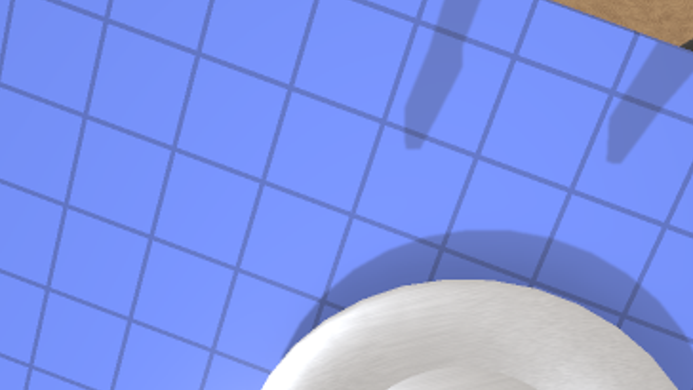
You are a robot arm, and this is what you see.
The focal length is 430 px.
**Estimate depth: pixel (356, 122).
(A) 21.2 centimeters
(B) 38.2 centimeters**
A

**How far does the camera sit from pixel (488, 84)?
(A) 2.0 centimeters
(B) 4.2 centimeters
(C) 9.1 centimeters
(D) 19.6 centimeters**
D

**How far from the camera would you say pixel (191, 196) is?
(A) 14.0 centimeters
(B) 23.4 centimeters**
B

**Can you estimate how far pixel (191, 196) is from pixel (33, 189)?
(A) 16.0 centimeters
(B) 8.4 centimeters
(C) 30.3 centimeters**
B

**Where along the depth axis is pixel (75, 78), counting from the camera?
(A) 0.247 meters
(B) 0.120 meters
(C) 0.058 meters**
A

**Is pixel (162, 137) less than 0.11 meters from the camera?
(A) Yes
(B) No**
B

